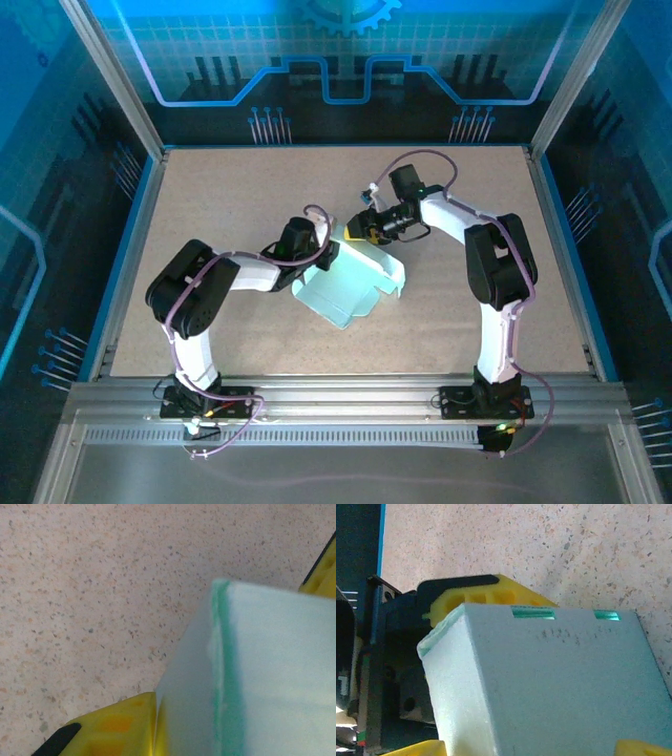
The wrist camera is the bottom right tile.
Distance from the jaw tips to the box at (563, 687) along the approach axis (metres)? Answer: 0.019m
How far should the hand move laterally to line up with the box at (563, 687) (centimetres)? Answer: Right by 1.2cm
